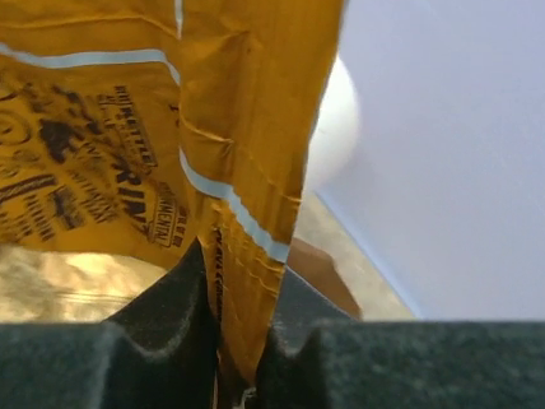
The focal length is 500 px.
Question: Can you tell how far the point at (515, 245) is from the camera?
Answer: 59.1 centimeters

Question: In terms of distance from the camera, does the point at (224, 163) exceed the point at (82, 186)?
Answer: No

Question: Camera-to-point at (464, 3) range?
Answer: 48.6 centimeters

